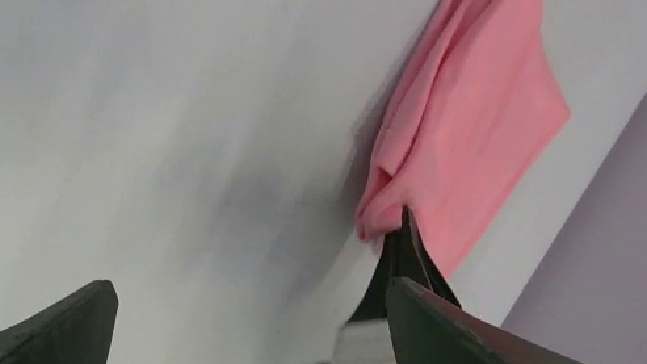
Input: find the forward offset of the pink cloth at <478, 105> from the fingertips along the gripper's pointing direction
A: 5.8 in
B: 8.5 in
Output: B
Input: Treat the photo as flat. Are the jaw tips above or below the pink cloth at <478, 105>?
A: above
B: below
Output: B
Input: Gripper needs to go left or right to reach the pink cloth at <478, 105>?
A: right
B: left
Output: A
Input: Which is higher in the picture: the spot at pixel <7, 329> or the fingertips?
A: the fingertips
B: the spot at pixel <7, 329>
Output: A
